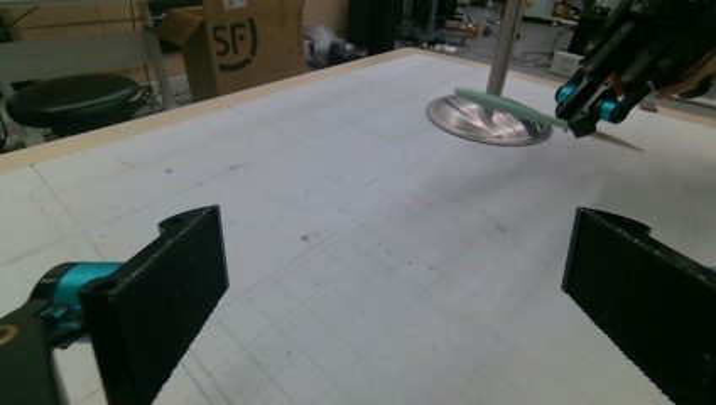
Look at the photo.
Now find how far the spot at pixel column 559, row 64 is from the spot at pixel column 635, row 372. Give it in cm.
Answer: 332.7
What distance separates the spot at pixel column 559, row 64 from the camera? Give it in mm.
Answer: 2923
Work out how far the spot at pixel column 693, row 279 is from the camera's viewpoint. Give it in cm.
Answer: 6.1
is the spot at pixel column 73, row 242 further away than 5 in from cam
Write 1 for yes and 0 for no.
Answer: 1
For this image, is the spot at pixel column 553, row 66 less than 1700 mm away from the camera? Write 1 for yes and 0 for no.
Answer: 0
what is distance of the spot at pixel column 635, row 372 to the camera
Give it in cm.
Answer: 18.9
